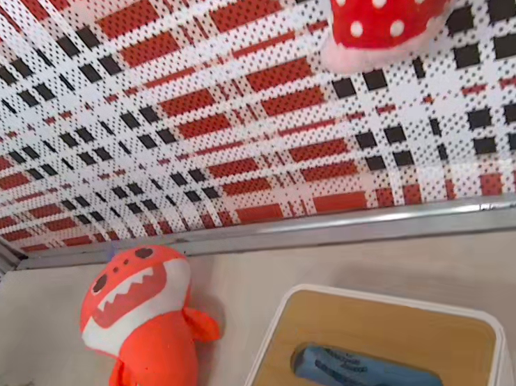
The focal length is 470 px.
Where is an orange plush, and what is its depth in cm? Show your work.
Location: (141, 323)
Edge pixels: (112, 356), (220, 331)
Span in pixels = √((220 − 112)² + (356 − 331)²) = 111 px
Actual span ≈ 11.1 cm
Depth = focal length × actual span / span in pixels = 470 × 11.1 / 111 = 47.0 cm
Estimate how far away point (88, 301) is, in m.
0.501
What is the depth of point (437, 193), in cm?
51.2
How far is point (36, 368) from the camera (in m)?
0.618
